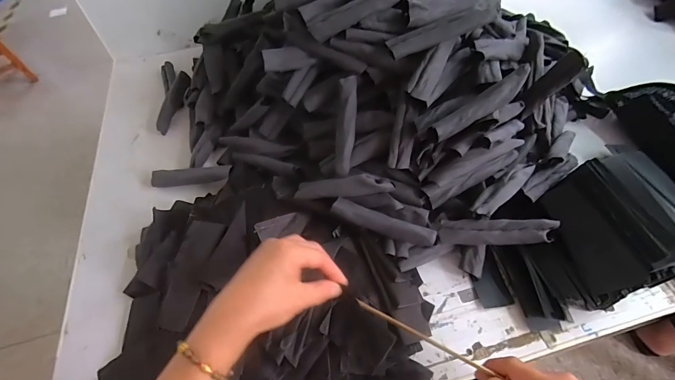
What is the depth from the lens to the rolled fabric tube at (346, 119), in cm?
52.1
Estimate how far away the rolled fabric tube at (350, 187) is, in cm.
50.9
